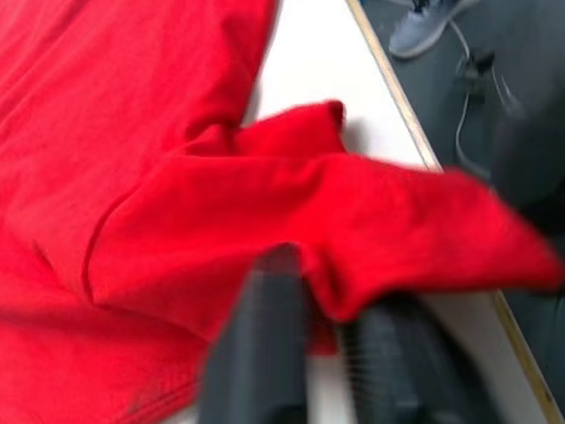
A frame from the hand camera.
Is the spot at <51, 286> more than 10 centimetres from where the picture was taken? Yes.
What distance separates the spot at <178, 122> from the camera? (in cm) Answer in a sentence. The spot at <178, 122> sits about 17.7 centimetres away.
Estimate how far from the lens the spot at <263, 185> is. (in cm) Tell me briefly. Somewhere near 12.5 centimetres.
